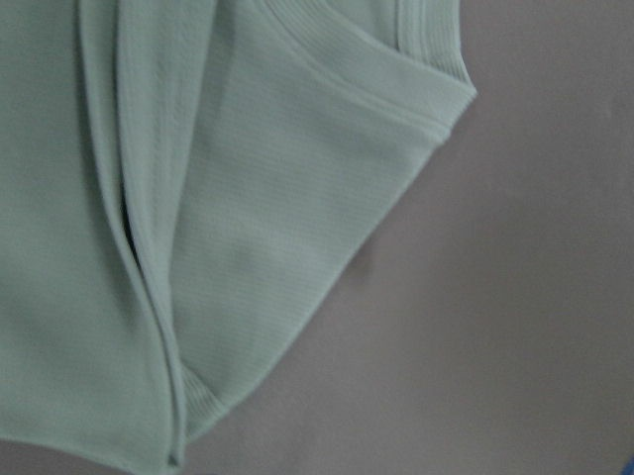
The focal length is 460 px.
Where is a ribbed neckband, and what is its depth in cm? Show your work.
Location: (399, 84)
Endpoints: (345, 87), (372, 37)
Apparent size = √((372 - 345)² + (87 - 37)²) = 57 px
Real size ≈ 2.1 cm
Distance from the camera = focal length × real size / apparent size = 460 × 2.1 / 57 = 16.9 cm
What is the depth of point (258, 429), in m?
0.222
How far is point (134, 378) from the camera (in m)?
0.187
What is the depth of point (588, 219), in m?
0.229
